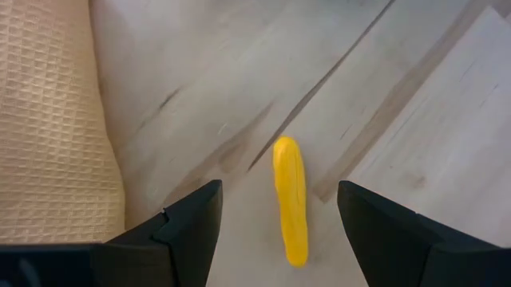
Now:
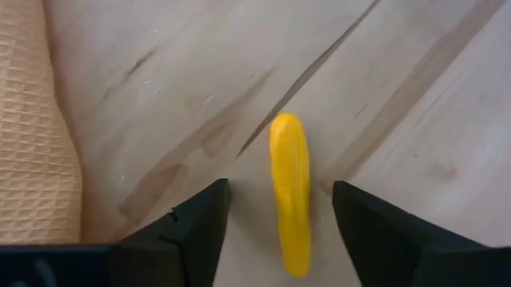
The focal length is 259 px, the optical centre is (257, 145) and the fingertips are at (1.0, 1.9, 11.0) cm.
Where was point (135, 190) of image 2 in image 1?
[165, 201]
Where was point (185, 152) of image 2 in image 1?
[205, 169]
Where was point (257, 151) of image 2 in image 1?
[263, 166]
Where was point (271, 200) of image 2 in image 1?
[276, 207]
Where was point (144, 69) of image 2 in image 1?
[172, 104]
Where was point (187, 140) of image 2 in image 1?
[206, 159]
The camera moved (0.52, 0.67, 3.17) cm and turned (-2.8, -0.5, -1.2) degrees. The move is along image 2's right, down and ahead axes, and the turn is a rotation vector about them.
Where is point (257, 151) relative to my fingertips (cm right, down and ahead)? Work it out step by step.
Match in image 1: (263, 166)
Lens distortion: small
Corrected for the turn = (263, 166) rotated by (2.8, 0.5, 1.2) degrees = (265, 153)
Disparity in x = 265 - 257 = 8 px, too small to triangulate
Depth ≈ 11.8 cm
Right of the camera = (x - centre x) × depth / focal length = (257 - 257) × 11.8 / 259 = 0.0 cm
Down from the camera = (y - centre y) × depth / focal length = (151 - 145) × 11.8 / 259 = 0.3 cm
From the fingertips = (right, down, depth) - fingertips = (0.0, 0.3, 11.8) - (1.0, 1.9, 11.0) = (-1.0, -1.6, 0.8) cm
Between the fingers? maybe
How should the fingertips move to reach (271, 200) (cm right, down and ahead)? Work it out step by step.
Match in image 1: (276, 207)
Lens distortion: small
Corrected for the turn = (276, 207) rotated by (2.8, 0.5, 1.2) degrees = (277, 194)
Disparity in x = 277 - 271 = 6 px, too small to triangulate
Depth ≈ 11.9 cm
Right of the camera = (x - centre x) × depth / focal length = (271 - 257) × 11.9 / 259 = 0.6 cm
Down from the camera = (y - centre y) × depth / focal length = (200 - 145) × 11.9 / 259 = 2.5 cm
From the fingertips = (right, down, depth) - fingertips = (0.6, 2.5, 11.9) - (1.0, 1.9, 11.0) = (-0.4, 0.6, 0.9) cm
Between the fingers? maybe
